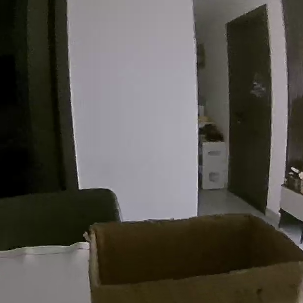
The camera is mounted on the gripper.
How far does the cardboard box at (193, 289) sit from the spot at (285, 60)? (Unit: feet) No need to be exact. 9
From the camera's point of view, how much farther is the spot at (257, 149) than the spot at (285, 60)? (Unit: feet) No need to be exact. 2
distance camera the spot at (265, 26)
(Unit: feet) No need to be exact. 9
What's the distance from my viewpoint to the spot at (126, 2)? (Unit: feet) No need to be exact. 4
Please report the distance between the lens and the spot at (207, 149). (Unit: feet) No need to be exact. 12
Between the cardboard box at (193, 289) and the spot at (233, 77), which is nearer the lens? cardboard box at (193, 289)
